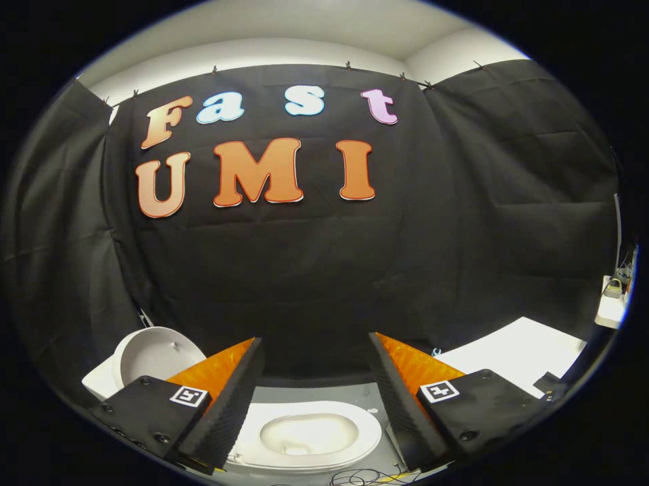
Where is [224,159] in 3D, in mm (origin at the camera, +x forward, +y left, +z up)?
(900, 463, 457)

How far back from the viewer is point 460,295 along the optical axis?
102.5 centimetres

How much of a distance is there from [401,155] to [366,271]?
28.44 inches

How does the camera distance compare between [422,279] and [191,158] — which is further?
[422,279]

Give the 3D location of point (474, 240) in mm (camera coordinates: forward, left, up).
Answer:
(975, -789, 24)

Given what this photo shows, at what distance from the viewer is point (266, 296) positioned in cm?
99.5

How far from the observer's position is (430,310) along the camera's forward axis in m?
1.063

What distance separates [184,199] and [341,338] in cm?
113.4

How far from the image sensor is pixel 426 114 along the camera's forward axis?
41.48 inches

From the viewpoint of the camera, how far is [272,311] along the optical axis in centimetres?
100.9

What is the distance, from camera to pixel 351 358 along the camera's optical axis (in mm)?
1091

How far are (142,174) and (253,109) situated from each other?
72.0 cm

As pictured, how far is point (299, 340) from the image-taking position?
1.047 m

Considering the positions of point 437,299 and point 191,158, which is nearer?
point 191,158

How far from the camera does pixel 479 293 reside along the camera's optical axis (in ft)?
3.113

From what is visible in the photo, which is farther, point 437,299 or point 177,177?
point 437,299

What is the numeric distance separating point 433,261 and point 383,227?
342mm
